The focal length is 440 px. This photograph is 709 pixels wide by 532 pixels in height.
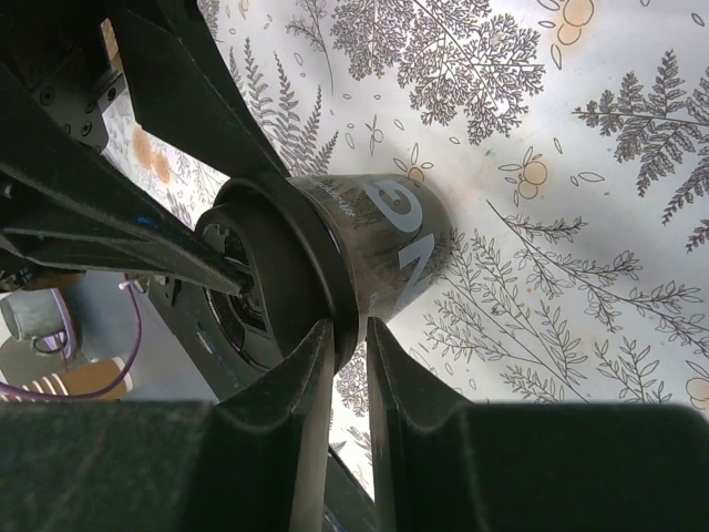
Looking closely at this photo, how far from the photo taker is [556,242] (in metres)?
0.186

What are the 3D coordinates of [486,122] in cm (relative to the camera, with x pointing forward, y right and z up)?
(19.1, 5.8, 6.5)

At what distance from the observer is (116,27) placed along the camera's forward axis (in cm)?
14.7

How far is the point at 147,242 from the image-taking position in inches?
5.86

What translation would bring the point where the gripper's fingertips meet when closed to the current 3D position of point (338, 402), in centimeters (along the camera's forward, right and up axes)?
(18.1, -1.1, -8.1)

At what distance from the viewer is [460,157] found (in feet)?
0.672

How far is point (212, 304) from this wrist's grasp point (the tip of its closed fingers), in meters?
0.075

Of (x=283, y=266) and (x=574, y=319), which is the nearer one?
(x=283, y=266)

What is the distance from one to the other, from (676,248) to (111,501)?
188 millimetres

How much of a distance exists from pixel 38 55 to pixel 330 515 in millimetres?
397

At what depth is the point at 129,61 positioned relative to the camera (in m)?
0.157

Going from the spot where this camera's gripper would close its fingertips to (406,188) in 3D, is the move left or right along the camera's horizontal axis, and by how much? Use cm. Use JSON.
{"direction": "right", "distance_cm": 2.5}

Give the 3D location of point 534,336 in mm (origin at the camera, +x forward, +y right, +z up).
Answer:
(206, 85, -31)

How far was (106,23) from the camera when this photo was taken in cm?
15.2

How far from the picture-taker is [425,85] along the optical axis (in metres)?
0.206

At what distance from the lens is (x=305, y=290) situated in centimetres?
14.2

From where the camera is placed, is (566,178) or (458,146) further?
(458,146)

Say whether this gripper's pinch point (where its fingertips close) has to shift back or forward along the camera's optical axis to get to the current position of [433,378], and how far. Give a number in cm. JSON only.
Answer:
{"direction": "back", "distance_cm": 5.6}

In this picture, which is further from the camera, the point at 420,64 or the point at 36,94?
the point at 420,64

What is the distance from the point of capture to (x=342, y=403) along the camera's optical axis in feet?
1.072

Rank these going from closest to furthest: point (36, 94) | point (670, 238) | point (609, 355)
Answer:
point (36, 94)
point (670, 238)
point (609, 355)

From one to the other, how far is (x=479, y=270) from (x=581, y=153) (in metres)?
0.071

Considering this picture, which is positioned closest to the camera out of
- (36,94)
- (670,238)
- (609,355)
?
(36,94)

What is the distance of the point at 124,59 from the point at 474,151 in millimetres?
147

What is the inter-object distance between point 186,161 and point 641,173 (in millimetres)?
339

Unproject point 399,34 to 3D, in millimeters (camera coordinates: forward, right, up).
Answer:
(207, 21, 113)

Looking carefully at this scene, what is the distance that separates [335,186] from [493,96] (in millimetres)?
82
